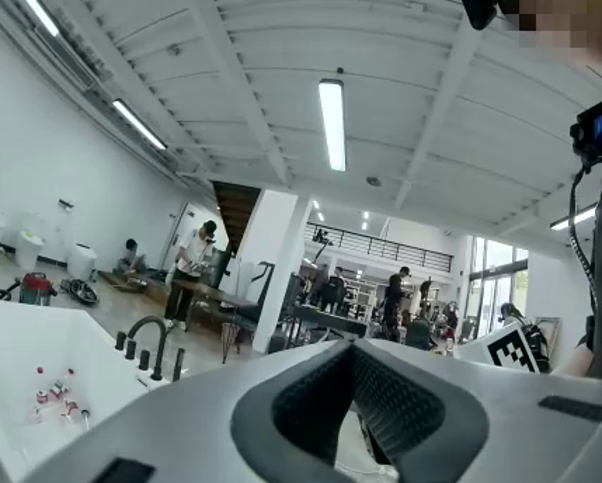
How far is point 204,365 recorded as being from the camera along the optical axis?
7.221 ft

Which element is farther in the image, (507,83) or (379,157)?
(379,157)

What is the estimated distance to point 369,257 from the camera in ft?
16.46

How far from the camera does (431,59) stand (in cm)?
110.2

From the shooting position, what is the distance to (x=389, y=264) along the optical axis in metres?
4.87

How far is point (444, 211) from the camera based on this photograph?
10.198 feet

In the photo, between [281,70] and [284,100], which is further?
[284,100]

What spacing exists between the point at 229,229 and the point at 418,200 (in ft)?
15.24

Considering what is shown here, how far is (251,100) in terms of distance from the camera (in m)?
2.22

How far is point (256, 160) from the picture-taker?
373.9 centimetres

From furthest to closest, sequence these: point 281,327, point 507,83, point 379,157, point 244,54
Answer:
1. point 281,327
2. point 379,157
3. point 244,54
4. point 507,83

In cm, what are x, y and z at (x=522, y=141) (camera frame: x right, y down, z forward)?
(210.6, -101.9, 123.6)

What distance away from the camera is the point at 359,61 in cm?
139.5

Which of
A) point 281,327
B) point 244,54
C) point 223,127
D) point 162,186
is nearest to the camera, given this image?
point 244,54

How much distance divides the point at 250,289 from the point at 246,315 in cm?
48.6

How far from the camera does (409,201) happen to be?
10.837ft

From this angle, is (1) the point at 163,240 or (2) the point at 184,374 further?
(1) the point at 163,240

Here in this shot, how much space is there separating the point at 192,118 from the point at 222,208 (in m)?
2.57

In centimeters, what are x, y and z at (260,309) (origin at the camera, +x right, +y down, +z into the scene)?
(-74.9, 121.0, 377.2)

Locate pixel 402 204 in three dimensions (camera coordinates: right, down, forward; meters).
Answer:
(1.724, -0.654, 3.332)

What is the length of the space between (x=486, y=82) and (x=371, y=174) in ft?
6.60

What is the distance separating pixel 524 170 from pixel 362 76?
212.6 centimetres

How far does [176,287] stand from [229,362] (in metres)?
1.41
